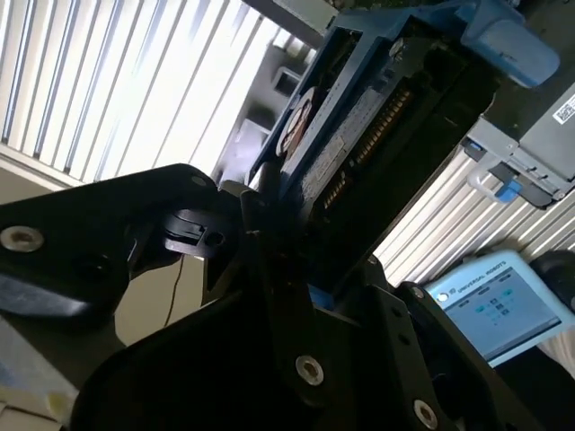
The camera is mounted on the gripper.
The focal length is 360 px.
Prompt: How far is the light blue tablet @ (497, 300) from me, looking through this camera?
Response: roughly 557 millimetres

